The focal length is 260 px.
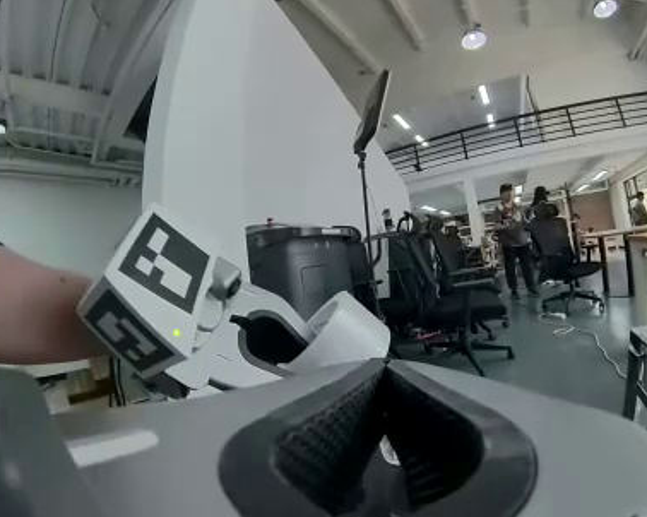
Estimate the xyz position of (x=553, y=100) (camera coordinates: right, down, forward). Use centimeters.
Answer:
(461.6, -331.7, 338.1)

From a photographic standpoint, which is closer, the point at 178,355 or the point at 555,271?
the point at 178,355

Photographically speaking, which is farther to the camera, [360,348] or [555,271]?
[555,271]

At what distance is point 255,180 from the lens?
1666mm

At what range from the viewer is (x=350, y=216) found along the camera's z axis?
8.240 feet

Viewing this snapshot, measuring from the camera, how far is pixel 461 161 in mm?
4674

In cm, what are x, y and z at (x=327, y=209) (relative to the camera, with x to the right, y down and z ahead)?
(3.0, -42.3, 224.1)

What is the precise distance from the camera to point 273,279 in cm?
112.2

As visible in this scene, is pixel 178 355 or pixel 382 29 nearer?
pixel 178 355

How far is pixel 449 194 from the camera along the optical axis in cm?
544.5

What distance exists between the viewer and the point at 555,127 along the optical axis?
3.519 metres

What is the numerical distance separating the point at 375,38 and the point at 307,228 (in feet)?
19.580

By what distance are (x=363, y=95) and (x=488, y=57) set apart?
319.0 centimetres

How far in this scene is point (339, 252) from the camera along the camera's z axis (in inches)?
50.91

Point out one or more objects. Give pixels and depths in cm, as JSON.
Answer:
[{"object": "tape", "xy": [341, 327], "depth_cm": 22.8}]

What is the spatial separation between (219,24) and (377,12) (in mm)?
5422

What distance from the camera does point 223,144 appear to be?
70.7 centimetres

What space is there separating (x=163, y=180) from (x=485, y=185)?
20.154 ft
